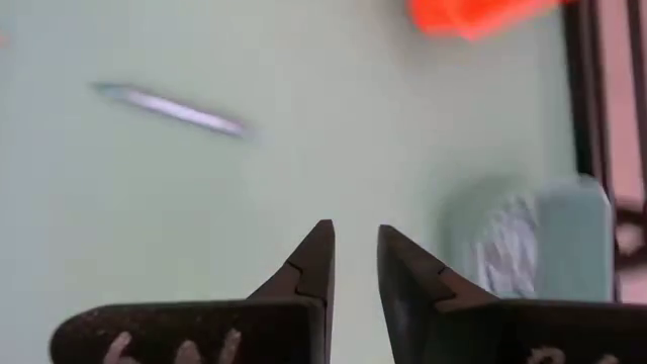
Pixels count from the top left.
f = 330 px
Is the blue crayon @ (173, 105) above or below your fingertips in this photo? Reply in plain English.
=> In the photo, the blue crayon @ (173, 105) is above the fingertips.
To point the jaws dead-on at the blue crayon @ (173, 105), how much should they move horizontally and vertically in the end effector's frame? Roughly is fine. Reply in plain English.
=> Move the gripper 10 centimeters to the left and 3 centimeters up.
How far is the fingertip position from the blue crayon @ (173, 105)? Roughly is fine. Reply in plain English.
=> Around 15 centimeters, I'd say.
